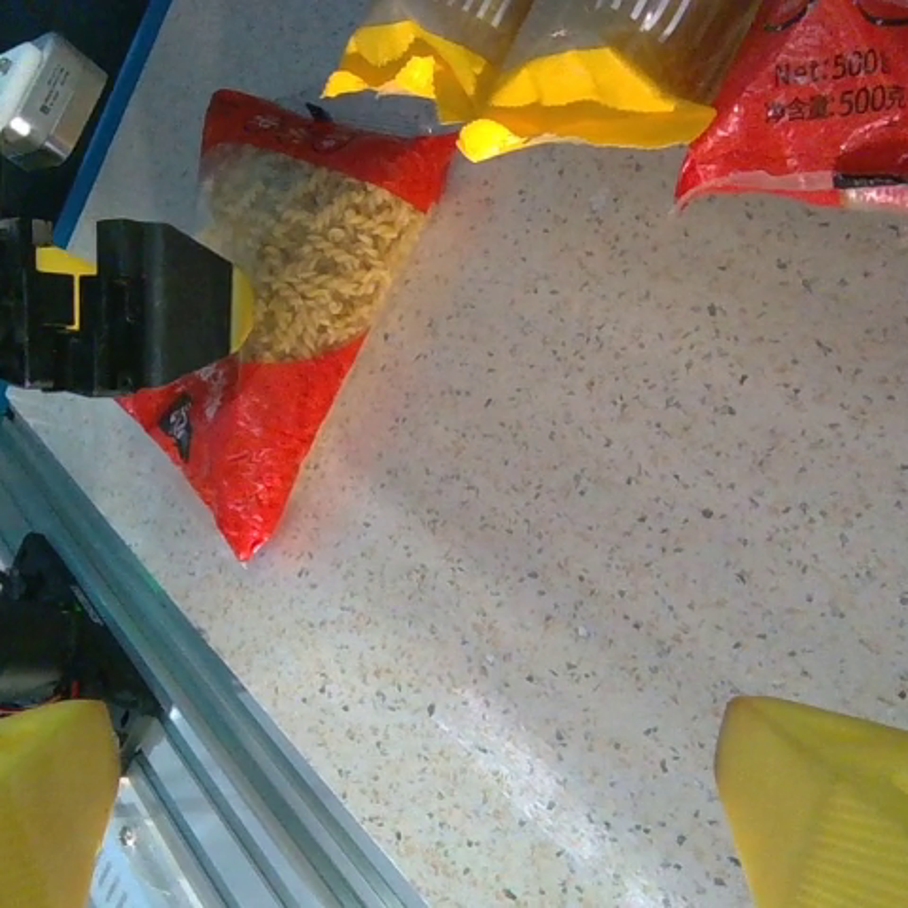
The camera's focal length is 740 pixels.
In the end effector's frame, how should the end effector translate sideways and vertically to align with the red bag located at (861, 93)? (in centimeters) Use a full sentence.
The alignment correction needed for the red bag located at (861, 93) in the gripper's own frame is 10.0 centimeters right and 7.4 centimeters up.
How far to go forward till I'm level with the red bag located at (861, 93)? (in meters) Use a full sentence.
Along the gripper's pointing direction, the red bag located at (861, 93) lies ahead of the fingertips by 0.115 meters.
